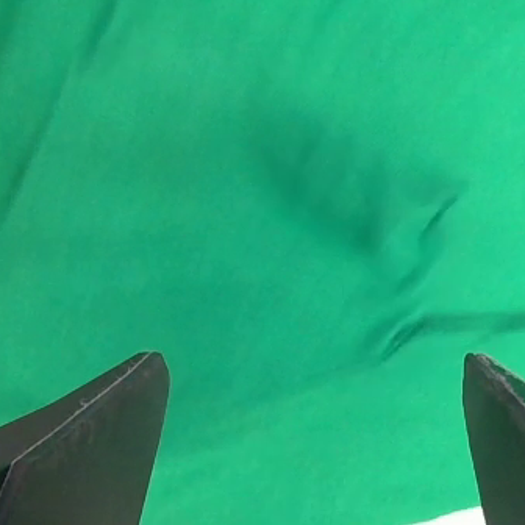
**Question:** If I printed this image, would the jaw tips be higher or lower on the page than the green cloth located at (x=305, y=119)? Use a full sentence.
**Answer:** In the image, the jaw tips appear lower than the green cloth located at (x=305, y=119).

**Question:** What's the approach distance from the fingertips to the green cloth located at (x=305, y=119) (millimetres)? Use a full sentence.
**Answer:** Projected onto the approach axis, the distance from the fingertips to the green cloth located at (x=305, y=119) comes to 123 millimetres.

